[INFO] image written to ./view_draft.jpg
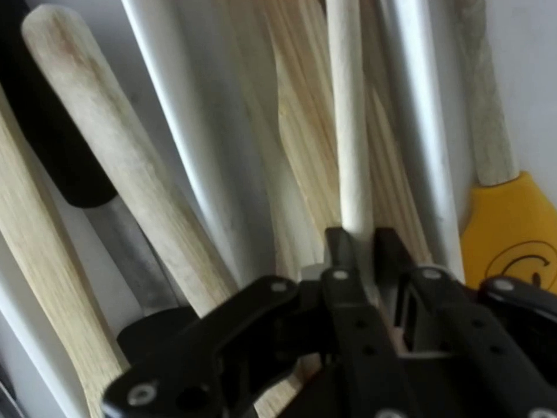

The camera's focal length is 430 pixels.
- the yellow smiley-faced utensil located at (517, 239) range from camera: 21 cm
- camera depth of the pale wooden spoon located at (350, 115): 15 cm
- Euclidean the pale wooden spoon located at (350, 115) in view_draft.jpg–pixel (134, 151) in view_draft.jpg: 8 cm
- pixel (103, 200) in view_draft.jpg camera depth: 20 cm
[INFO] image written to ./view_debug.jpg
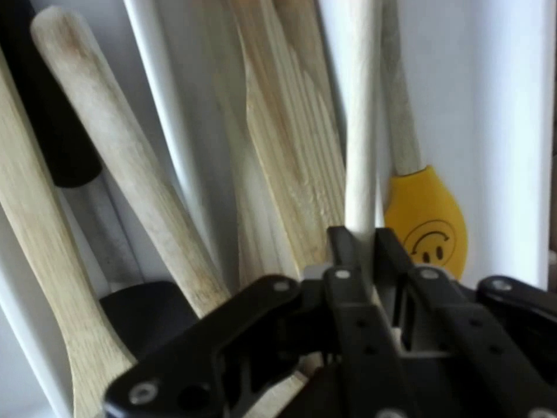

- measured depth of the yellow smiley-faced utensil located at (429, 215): 26 cm
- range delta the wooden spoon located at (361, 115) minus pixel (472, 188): -11 cm
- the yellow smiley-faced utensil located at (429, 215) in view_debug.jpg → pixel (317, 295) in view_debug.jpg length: 16 cm
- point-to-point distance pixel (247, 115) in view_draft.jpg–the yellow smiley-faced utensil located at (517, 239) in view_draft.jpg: 14 cm
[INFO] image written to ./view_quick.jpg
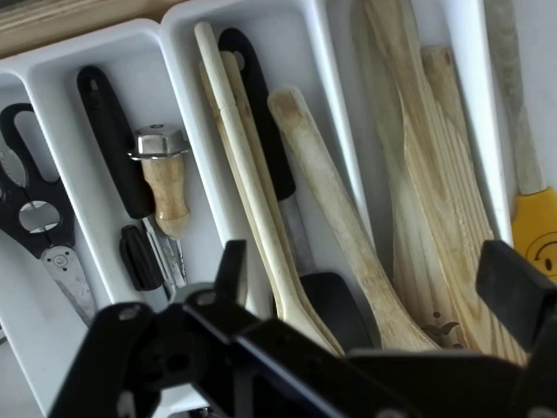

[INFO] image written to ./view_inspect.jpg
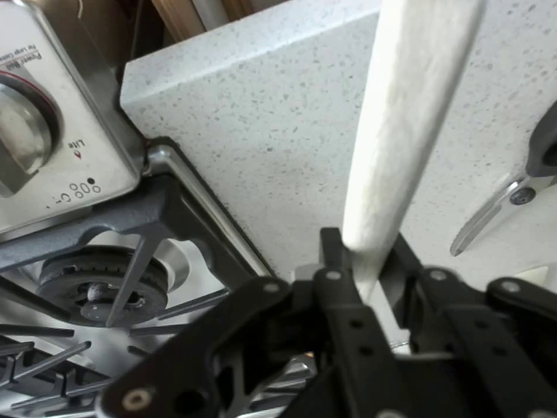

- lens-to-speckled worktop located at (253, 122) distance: 26 cm
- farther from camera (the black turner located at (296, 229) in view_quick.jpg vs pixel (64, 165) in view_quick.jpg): The black turner located at (296, 229) in view_quick.jpg
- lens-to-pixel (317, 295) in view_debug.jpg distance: 13 cm
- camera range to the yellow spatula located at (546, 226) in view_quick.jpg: 32 cm
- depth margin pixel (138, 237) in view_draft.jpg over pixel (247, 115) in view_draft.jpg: 4 cm
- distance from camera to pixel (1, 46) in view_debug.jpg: 19 cm
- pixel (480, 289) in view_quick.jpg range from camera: 16 cm
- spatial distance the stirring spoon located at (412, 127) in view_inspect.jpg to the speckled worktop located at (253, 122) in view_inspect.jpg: 16 cm
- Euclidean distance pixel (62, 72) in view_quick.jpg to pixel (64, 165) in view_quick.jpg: 6 cm
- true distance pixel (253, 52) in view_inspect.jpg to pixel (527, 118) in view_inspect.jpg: 19 cm
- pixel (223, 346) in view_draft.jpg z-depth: 10 cm
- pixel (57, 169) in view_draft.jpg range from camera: 19 cm
